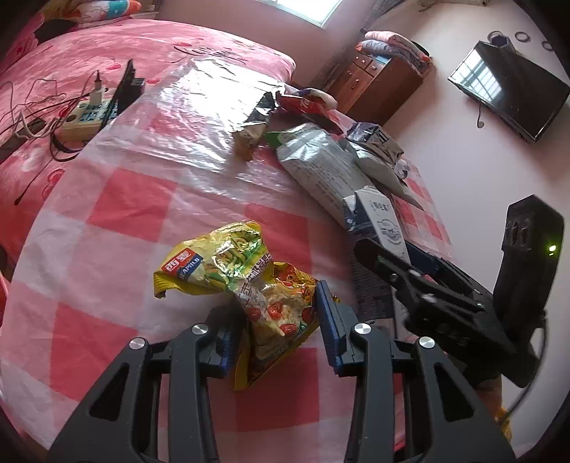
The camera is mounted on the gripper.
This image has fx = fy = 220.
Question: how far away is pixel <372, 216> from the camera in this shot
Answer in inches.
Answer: 6.4 inches or so.

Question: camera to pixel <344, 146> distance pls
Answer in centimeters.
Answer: Roughly 23.3 centimeters from the viewpoint.

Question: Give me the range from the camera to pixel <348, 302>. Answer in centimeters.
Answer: 16.7 centimeters, roughly.

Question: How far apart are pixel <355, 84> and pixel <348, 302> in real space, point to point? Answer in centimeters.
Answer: ~186.8 centimeters

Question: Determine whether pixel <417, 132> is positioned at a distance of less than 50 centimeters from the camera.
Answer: Nope

